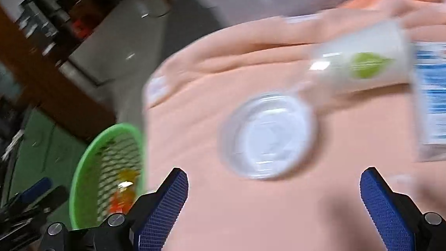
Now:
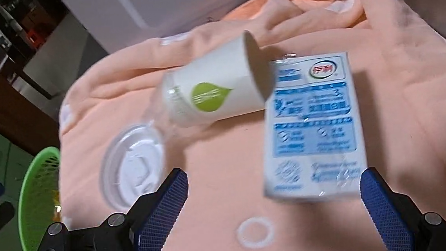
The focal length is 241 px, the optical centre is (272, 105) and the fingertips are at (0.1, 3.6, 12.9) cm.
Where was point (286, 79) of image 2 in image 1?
[424, 57]
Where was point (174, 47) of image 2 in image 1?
[304, 25]
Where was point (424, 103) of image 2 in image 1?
out of view
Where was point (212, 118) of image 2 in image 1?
[363, 86]
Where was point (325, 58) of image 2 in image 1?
out of view
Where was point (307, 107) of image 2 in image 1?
out of view
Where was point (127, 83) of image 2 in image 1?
[242, 57]
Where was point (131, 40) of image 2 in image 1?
[253, 16]
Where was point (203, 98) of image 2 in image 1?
[360, 66]
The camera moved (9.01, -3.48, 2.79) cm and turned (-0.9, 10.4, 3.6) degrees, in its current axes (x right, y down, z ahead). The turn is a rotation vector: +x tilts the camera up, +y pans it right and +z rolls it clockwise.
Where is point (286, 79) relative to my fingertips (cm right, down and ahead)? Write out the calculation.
Same point in image 1: (424, 57)
Lens distortion: too large to triangulate
Estimated depth ≈ 17.8 cm
Right of the camera = (x - centre x) * depth / focal length = (286 - 272) * 17.8 / 241 = 1.0 cm
Down from the camera = (y - centre y) * depth / focal length = (79 - 105) * 17.8 / 241 = -1.9 cm
Offset = (right, down, depth) - fingertips = (1.0, -1.9, 17.8) - (0.1, 3.6, 12.9) = (0.9, -5.5, 4.9) cm
If I closed now, would that point be between the fingertips? no
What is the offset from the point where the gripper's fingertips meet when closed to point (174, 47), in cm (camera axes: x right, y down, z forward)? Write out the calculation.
Same point in image 1: (304, 25)
Lens distortion: too large to triangulate
Estimated depth ≈ 24.5 cm
Right of the camera ≈ -10.8 cm
Down from the camera ≈ -6.4 cm
Offset = (right, down, depth) - fingertips = (-10.8, -6.4, 24.5) - (0.1, 3.6, 12.9) = (-10.9, -10.0, 11.6) cm
If I closed now, would that point be between the fingertips? no
